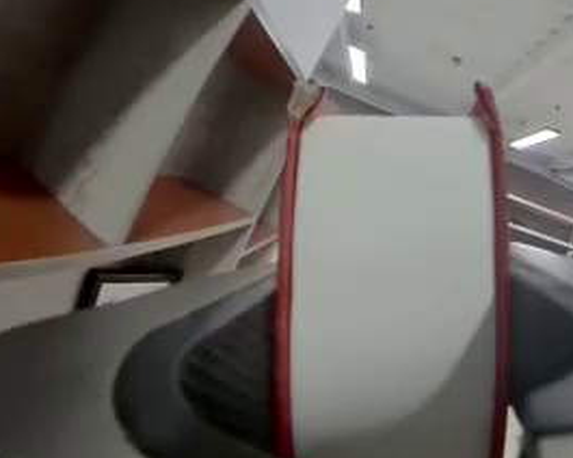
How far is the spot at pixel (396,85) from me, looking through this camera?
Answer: The z-distance from the camera to the spot at pixel (396,85) is 458.6 cm.
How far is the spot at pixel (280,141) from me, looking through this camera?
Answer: The z-distance from the camera to the spot at pixel (280,141) is 52.2 cm.
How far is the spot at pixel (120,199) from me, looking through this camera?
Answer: The z-distance from the camera to the spot at pixel (120,199) is 23.5 cm.
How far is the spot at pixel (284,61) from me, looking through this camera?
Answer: The z-distance from the camera to the spot at pixel (284,61) is 34.1 cm.
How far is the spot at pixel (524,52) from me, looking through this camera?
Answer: The z-distance from the camera to the spot at pixel (524,52) is 211.5 cm.
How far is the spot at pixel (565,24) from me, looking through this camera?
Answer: The z-distance from the camera to the spot at pixel (565,24) is 149.2 cm.
